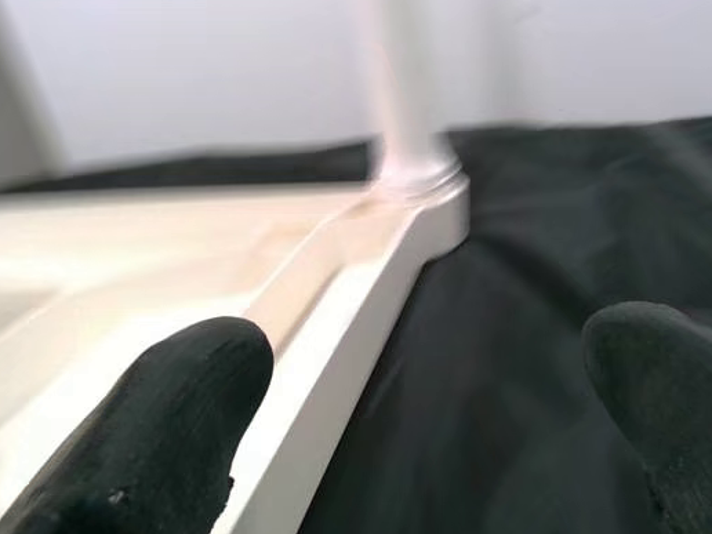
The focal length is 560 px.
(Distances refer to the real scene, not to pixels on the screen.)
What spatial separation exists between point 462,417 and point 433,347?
0.150ft

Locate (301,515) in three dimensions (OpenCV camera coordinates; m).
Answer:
(-0.017, 0.079, 0.176)

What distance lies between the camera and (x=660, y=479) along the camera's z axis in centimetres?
7.8

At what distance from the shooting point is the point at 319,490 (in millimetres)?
187

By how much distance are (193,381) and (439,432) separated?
14.5 centimetres

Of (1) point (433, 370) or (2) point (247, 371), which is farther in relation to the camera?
(1) point (433, 370)

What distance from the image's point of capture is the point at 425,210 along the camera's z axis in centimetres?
31.4

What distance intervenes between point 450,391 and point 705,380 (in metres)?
0.15

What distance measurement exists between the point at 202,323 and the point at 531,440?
0.14 metres

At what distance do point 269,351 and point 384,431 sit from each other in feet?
0.39

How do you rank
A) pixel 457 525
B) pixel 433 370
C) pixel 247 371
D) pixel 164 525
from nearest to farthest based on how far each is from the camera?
pixel 164 525 → pixel 247 371 → pixel 457 525 → pixel 433 370

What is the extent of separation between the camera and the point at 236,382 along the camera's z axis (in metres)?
0.08

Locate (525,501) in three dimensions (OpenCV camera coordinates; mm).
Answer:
(53, 73, 170)

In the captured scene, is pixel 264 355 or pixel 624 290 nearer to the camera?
pixel 264 355

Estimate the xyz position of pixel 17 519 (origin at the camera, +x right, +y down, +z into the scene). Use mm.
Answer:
(-34, 26, 57)

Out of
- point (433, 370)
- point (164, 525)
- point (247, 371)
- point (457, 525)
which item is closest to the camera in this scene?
point (164, 525)

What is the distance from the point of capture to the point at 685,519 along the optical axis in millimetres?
71

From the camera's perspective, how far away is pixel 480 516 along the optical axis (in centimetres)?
16.9

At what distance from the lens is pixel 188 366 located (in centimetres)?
7.7

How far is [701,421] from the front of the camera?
68 millimetres

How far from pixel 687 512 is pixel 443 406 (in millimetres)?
145

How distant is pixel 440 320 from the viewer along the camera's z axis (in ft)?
0.87

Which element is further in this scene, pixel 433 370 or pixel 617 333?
pixel 433 370
